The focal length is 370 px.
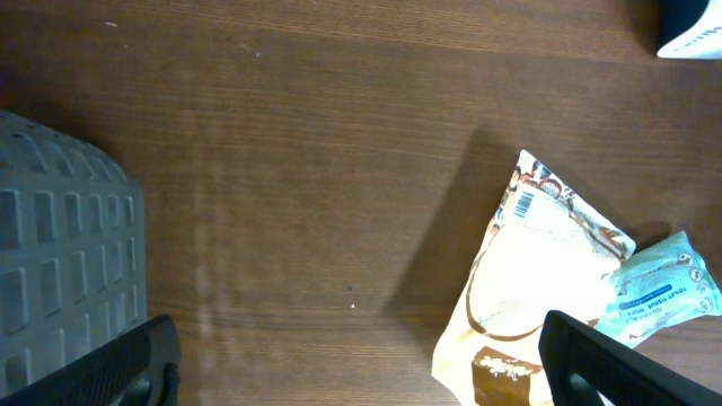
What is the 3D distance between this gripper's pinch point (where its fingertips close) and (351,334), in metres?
0.26

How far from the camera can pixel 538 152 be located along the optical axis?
348 mm

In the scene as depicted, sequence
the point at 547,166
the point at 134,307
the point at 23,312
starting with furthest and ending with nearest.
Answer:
the point at 547,166 → the point at 134,307 → the point at 23,312

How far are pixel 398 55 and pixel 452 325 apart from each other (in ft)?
0.80

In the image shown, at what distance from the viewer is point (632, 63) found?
35.4cm

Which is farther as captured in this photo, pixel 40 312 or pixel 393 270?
pixel 393 270

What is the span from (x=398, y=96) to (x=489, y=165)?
0.11m

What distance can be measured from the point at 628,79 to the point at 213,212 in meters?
0.41

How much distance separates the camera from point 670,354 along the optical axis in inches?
14.30

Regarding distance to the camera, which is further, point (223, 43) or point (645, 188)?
point (645, 188)

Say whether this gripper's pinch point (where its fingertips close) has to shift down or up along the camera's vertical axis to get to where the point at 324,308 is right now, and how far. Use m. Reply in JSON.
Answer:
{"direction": "down", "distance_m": 0.062}

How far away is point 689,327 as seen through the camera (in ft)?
1.20

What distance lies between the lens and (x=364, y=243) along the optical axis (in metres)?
0.34

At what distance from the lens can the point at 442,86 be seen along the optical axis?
0.34m

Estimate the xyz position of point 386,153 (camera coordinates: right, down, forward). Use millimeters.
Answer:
(22, -46, 337)

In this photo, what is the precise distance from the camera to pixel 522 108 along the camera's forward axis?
1.136 feet

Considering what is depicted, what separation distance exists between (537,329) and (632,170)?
18.5 centimetres

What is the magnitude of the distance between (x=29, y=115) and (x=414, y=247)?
1.163 feet

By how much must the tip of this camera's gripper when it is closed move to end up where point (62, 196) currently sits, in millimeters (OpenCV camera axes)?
(-168, -38, 109)

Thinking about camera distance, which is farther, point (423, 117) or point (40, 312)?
point (423, 117)

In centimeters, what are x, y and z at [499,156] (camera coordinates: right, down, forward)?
(12.9, -4.5, 34.5)

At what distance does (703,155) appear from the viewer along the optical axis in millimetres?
361

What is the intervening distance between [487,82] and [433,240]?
157mm

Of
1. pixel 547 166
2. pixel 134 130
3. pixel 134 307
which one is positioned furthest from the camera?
pixel 547 166

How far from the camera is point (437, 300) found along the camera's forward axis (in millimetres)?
343

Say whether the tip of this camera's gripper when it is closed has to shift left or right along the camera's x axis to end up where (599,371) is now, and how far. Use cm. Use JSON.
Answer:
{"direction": "right", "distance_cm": 4.8}

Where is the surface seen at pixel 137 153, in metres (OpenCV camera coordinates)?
(-0.198, -0.044, 0.319)
